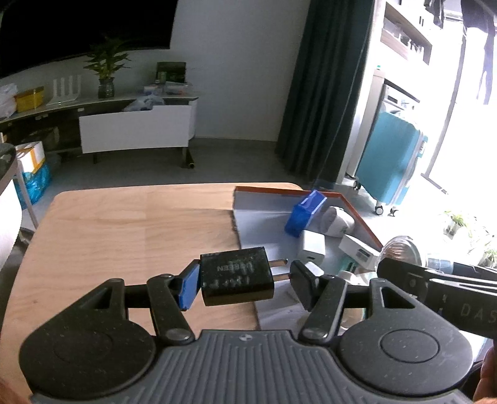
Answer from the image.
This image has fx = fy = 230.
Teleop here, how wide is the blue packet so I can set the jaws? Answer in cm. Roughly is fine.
roughly 4 cm
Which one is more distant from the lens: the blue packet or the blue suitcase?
the blue suitcase
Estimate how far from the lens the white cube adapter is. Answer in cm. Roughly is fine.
roughly 34 cm
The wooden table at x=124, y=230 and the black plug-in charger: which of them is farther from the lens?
the wooden table
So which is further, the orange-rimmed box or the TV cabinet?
the TV cabinet
